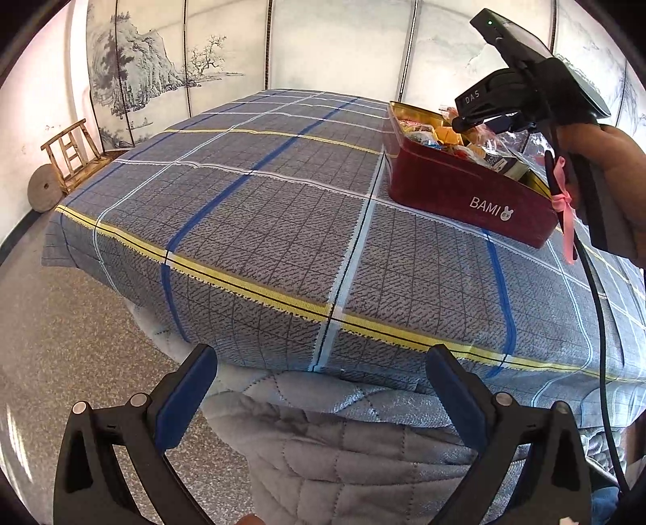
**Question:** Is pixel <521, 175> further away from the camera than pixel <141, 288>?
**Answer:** yes

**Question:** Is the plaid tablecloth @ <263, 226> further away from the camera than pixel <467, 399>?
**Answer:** yes

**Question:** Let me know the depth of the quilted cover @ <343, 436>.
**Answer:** about 16.6 cm

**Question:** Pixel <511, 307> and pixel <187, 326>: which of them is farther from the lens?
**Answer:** pixel <187, 326>

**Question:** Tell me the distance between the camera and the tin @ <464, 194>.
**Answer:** about 16.4 cm

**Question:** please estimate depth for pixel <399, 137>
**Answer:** about 17.2 cm

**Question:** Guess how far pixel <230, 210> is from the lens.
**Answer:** about 16.0 cm

